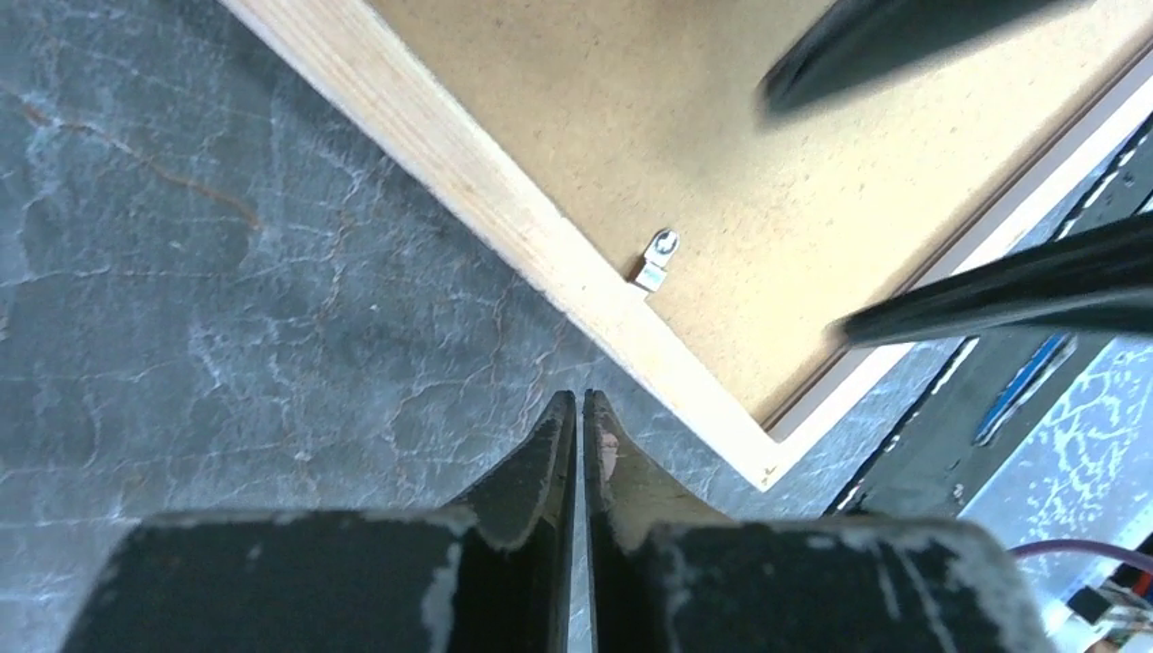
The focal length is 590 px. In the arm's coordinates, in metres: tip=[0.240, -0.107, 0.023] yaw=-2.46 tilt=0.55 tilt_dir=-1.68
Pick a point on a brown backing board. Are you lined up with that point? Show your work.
Brown backing board: at (815, 203)
Where the gripper would land: (552, 366)
Offset right in the picture ~ 0.076 m
Offset up in the picture ~ 0.040 m
Picture right, in the arm's axes = (cos(yaw), sin(yaw)) = (cos(-2.46), sin(-2.46)) = (-0.777, -0.630)
Picture up, in the arm's axes = (-sin(yaw), cos(yaw)) = (0.630, -0.777)
Move = offset right * picture right + offset up * picture up = 0.076 * (-0.777, -0.630) + 0.040 * (0.630, -0.777) = (-0.034, -0.079) m
Goal = tip + move = (0.240, -0.107) + (-0.034, -0.079) = (0.206, -0.186) m
Length of the move = sqrt((-0.034)**2 + (-0.079)**2) = 0.086 m
Lined up (within 0.02 m)? 0.086 >= 0.02, so no
